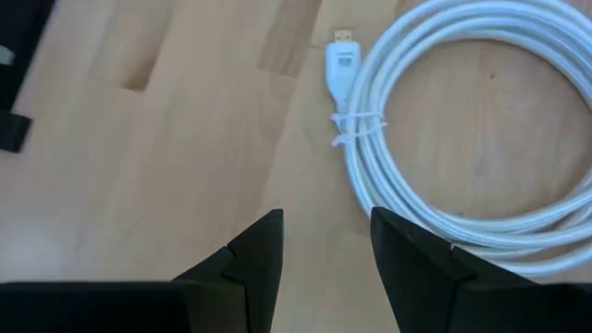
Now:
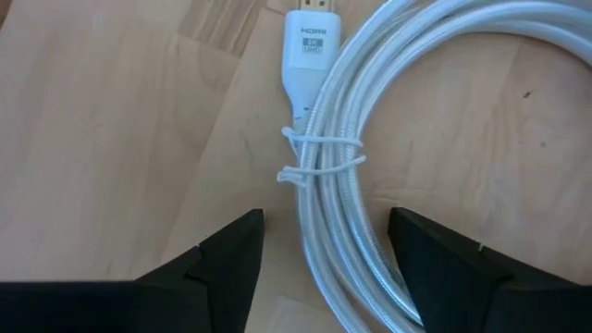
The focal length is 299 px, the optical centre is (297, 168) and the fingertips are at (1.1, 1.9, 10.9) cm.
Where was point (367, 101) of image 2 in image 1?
[384, 89]
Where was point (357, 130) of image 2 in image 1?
[379, 107]
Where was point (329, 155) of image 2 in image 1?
[364, 124]
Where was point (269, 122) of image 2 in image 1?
[321, 116]
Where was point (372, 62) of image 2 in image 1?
[384, 65]
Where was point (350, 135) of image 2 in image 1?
[375, 110]
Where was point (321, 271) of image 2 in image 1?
[367, 199]
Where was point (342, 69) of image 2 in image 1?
[367, 69]
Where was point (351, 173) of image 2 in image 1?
[379, 134]
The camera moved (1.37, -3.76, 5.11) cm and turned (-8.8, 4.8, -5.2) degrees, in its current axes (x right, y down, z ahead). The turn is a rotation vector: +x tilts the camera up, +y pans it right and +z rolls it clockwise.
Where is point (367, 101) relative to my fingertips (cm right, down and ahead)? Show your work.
Same point in image 1: (384, 89)
Lens distortion: small
With the camera's turn undone = (384, 89) rotated by (8.8, -4.8, 5.2) degrees = (370, 47)
Disparity in y = 47 - 101 = -54 px
Pixels from centre = 47 - 168 = -121 px
Depth = (focal length * move down - pixels from centre * move ahead) / disparity = (299 * (-3.76) - (-121) * 5.11) / (-54) = (-1124.24 - (-618.31)) / (-54) = -505.93 / (-54) = 9.4 cm
Right of the camera = (x - centre x) * depth / focal length = (367 - 297) * 9.4 / 299 = 2.2 cm
Down from the camera = (y - centre y) * depth / focal length = (101 - 168) * 9.4 / 299 = -2.1 cm
From the fingertips = (right, down, depth) - fingertips = (2.2, -2.1, 9.4) - (1.1, 1.9, 10.9) = (1.1, -4.0, -1.5) cm
If I closed now, would that point be between the fingertips? no
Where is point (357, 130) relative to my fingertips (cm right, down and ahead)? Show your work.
Same point in image 1: (379, 107)
Lens distortion: small
With the camera's turn undone = (379, 107) rotated by (8.8, -4.8, 5.2) degrees = (363, 66)
Disparity in y = 66 - 130 = -64 px
Pixels from centre = 66 - 168 = -102 px
Depth = (focal length * move down - pixels from centre * move ahead) / disparity = (299 * (-3.76) - (-102) * 5.11) / (-64) = (-1124.24 - (-521.22)) / (-64) = -603.02 / (-64) = 9.4 cm
Right of the camera = (x - centre x) * depth / focal length = (357 - 297) * 9.4 / 299 = 1.9 cm
Down from the camera = (y - centre y) * depth / focal length = (130 - 168) * 9.4 / 299 = -1.2 cm
From the fingertips = (right, down, depth) - fingertips = (1.9, -1.2, 9.4) - (1.1, 1.9, 10.9) = (0.8, -3.1, -1.5) cm
If I closed now, would that point be between the fingertips? no
